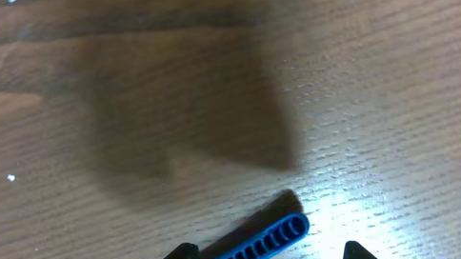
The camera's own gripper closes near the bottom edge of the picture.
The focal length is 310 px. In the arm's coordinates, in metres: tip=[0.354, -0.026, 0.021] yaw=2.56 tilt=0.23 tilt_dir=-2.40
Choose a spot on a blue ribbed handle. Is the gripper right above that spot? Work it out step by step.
Blue ribbed handle: pixel (287, 229)
Where the gripper would land: (256, 212)
Error right in the picture ~ 0.012 m
Error up in the picture ~ -0.005 m
Picture right, in the arm's axes = (cos(yaw), sin(yaw)) = (cos(2.56), sin(2.56)) = (-0.836, 0.549)
Picture up, in the arm's axes = (-sin(yaw), cos(yaw)) = (-0.549, -0.836)
Move = error right * picture right + error up * picture up = 0.012 * (-0.836, 0.549) + (-0.005) * (-0.549, -0.836) = (-0.007, 0.011) m
New position = tip + move = (0.354, -0.026) + (-0.007, 0.011) = (0.347, -0.015) m
Distance to move = sqrt((-0.007)**2 + 0.011**2) = 0.013 m
Lined up (within 0.02 m)? 0.013 < 0.02, so yes
